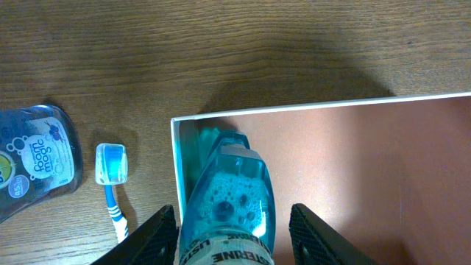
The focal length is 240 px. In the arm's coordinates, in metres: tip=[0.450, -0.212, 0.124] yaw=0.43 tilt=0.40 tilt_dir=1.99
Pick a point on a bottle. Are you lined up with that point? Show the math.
Bottle: at (41, 164)
Where the gripper would land: (234, 160)
Error right in the image ≈ -0.142 m
Error up in the image ≈ 0.005 m
Image right, in the arm's axes = (cos(yaw), sin(yaw)) = (cos(0.43), sin(0.43)) = (0.909, 0.417)
Image up, in the arm's axes = (-sin(yaw), cos(yaw)) = (-0.417, 0.909)
Move = error right × image right + error up × image up = -0.142 × (0.909, 0.417) + 0.005 × (-0.417, 0.909) = (-0.131, -0.055) m
Goal = tip + move = (0.450, -0.212) + (-0.131, -0.055) = (0.319, -0.267) m
Distance to move = √((-0.131)² + (-0.055)²) = 0.142 m
Lined up (within 0.02 m)? 0.142 ≥ 0.02, so no
